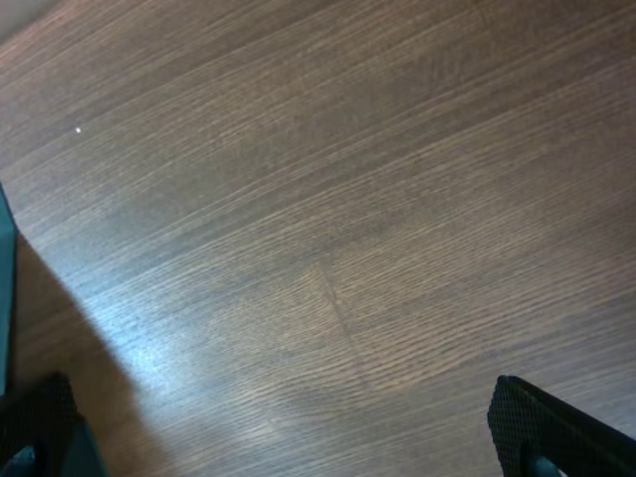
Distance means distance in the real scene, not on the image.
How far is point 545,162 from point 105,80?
32.9 cm
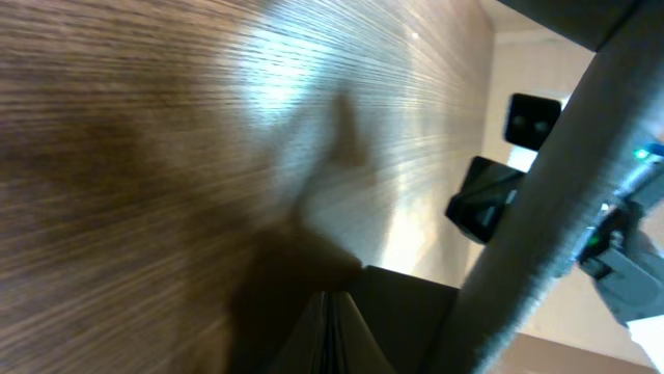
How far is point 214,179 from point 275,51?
7.2 cm
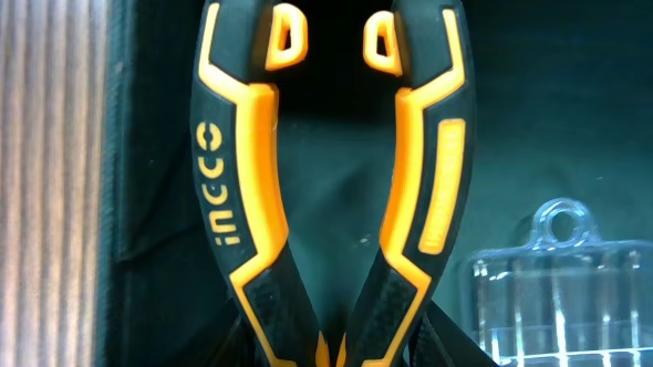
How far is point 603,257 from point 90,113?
20.8 cm
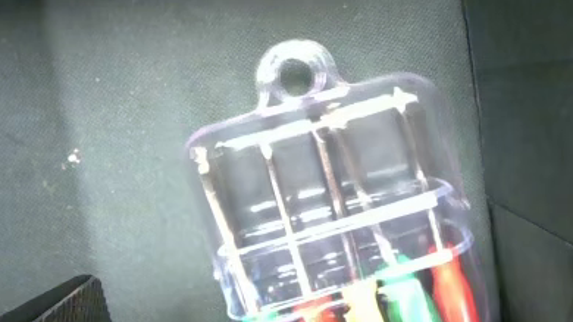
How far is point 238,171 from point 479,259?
8.0 cm
